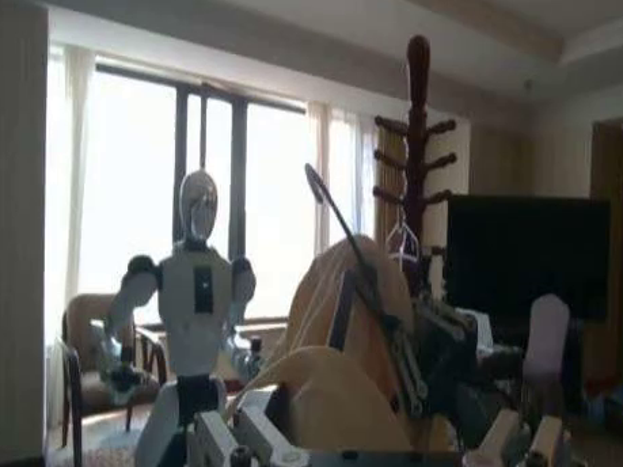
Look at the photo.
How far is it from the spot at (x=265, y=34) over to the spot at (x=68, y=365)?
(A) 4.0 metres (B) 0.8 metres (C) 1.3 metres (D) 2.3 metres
(D) 2.3 metres
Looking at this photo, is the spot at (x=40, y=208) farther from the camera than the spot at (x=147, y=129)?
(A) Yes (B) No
(B) No
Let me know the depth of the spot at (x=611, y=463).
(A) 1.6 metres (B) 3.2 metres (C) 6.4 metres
(B) 3.2 metres
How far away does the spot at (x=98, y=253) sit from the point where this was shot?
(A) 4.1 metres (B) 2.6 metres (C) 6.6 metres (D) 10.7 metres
(A) 4.1 metres
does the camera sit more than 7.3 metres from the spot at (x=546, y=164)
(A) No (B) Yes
(A) No
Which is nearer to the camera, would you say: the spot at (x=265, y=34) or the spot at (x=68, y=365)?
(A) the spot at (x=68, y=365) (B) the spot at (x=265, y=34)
(A) the spot at (x=68, y=365)
